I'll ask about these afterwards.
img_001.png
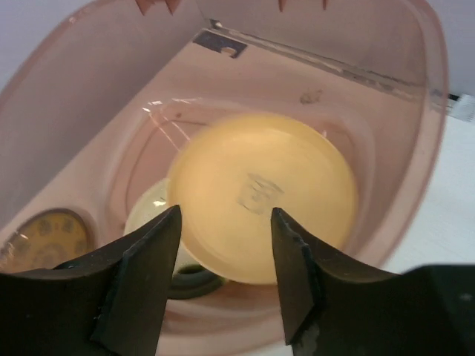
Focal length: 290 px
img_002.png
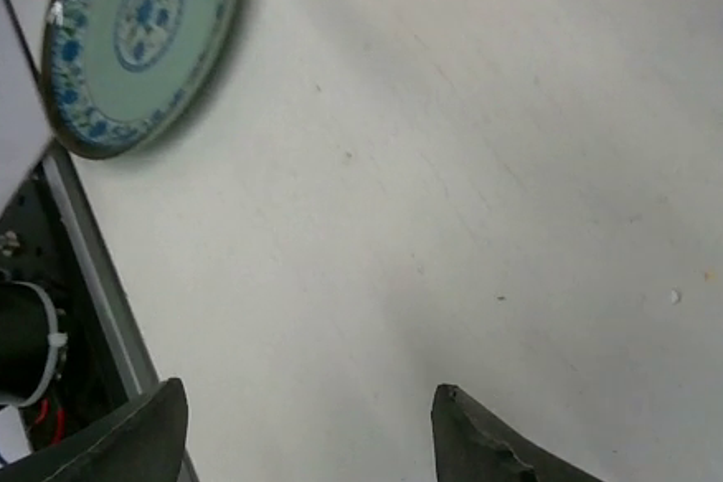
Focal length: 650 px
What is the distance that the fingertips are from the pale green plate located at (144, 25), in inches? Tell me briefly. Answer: About 10.0 inches.
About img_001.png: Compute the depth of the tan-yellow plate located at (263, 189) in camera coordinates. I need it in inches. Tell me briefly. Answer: Approximately 12.5 inches.
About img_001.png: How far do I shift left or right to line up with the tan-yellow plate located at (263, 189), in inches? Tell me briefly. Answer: Should be 1.3 inches right.
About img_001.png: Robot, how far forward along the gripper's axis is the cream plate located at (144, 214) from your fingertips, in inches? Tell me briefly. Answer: 4.7 inches along the approach axis.
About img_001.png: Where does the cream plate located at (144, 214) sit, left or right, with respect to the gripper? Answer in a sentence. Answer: Pretty sure it's left.
